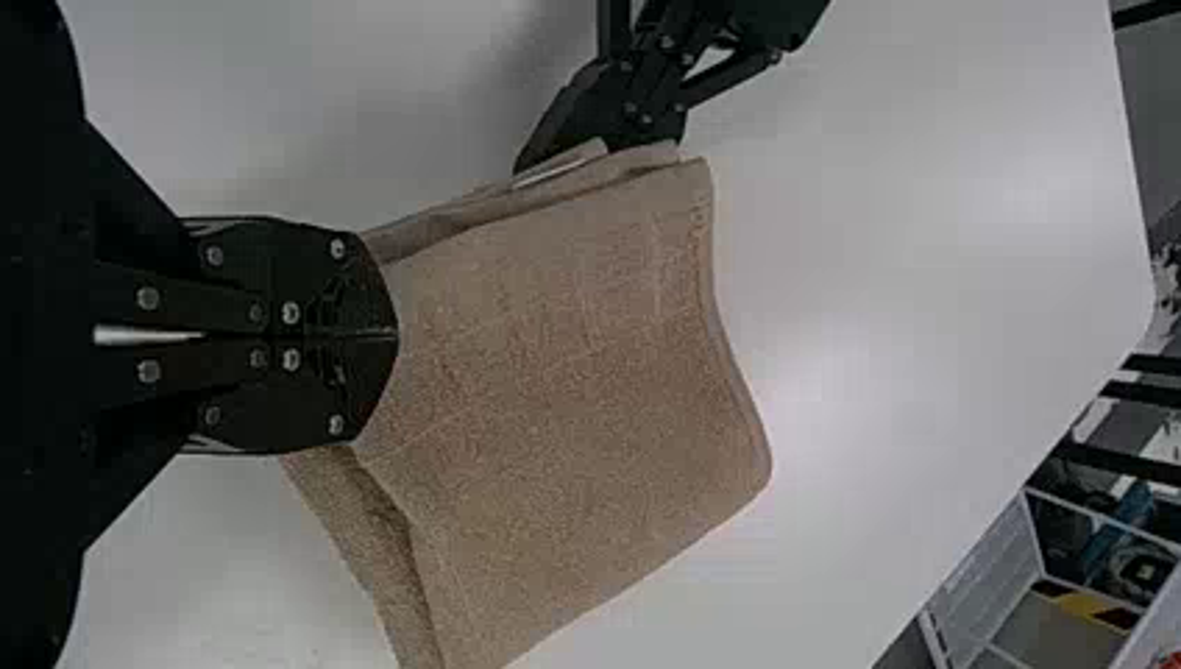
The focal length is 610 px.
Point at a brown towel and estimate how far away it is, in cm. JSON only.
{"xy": [558, 452], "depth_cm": 26.0}
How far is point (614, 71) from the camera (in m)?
0.23
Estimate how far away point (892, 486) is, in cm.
42.7
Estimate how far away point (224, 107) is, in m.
0.22
